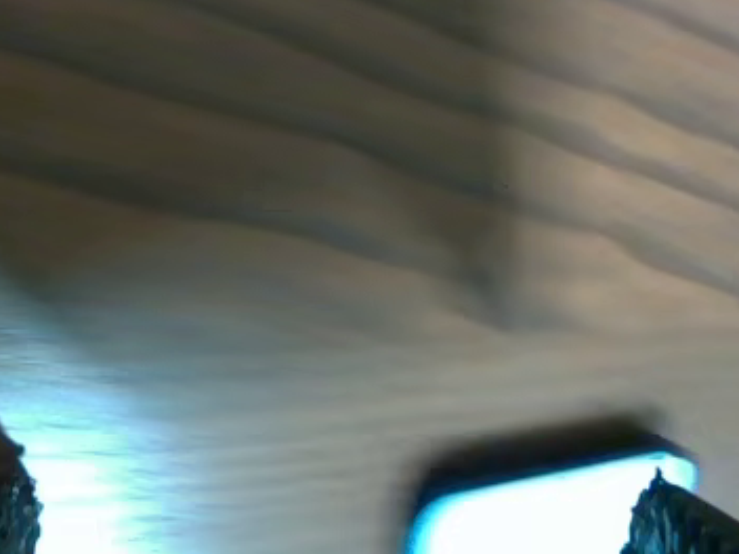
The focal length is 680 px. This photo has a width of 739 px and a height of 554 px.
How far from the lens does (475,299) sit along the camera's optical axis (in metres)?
0.125

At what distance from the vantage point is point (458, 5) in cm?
10.5

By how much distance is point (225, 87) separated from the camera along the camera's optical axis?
9.1 cm

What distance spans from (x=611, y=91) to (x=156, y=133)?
8.3 centimetres

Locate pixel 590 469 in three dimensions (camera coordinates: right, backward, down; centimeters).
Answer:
(4.8, -15.0, 4.1)

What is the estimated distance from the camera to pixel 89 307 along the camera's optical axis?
0.296 feet

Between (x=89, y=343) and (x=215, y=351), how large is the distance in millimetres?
18

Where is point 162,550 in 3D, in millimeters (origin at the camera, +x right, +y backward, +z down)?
(-33, -107, 44)

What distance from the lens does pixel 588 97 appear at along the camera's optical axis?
0.124 meters

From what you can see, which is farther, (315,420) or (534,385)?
(534,385)

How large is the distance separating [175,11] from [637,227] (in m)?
0.099

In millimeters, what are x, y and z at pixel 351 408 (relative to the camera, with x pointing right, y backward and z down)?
(-3, -118, 23)

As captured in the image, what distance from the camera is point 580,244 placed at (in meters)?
0.134

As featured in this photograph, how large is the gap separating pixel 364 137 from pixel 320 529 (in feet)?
0.229

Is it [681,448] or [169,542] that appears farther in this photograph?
[681,448]

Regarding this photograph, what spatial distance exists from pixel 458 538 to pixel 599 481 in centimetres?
3.7

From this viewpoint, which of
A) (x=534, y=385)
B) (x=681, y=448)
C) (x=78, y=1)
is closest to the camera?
(x=78, y=1)

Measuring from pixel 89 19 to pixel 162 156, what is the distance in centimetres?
1.9

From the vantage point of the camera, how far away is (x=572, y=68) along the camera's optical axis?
120mm

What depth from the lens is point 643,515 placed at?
94 millimetres

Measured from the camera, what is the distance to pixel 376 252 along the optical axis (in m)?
0.111

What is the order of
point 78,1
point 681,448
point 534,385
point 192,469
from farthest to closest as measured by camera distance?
point 681,448, point 534,385, point 192,469, point 78,1

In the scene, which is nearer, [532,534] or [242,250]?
[242,250]
